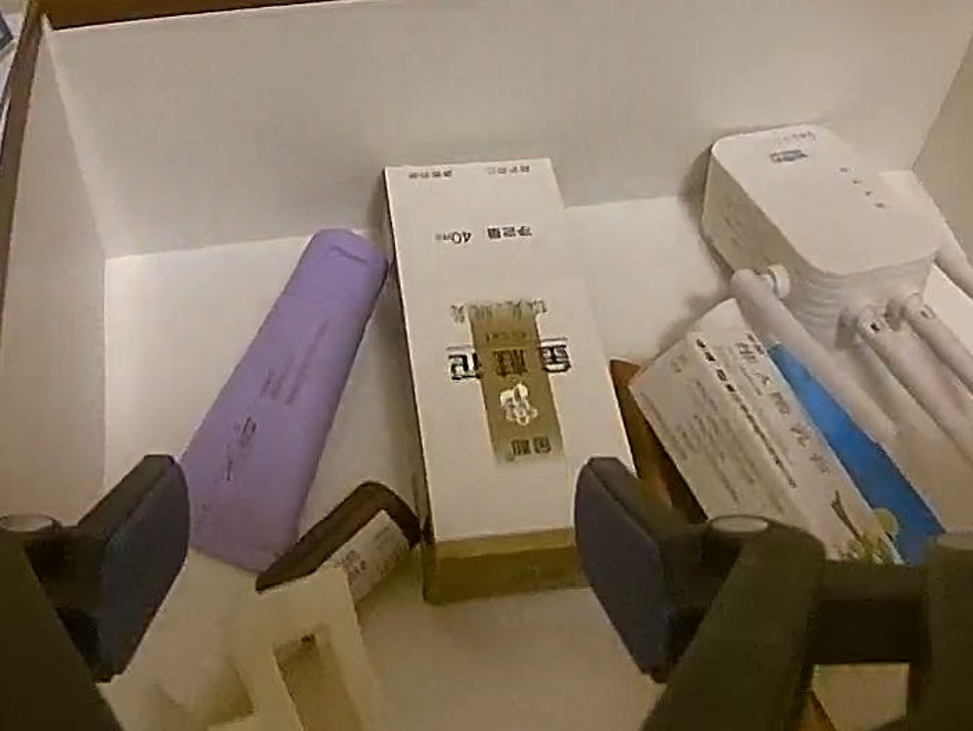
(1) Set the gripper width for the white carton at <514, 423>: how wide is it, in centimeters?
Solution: 6
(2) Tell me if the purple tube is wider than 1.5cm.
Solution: yes
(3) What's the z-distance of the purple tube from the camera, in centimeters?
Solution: 30
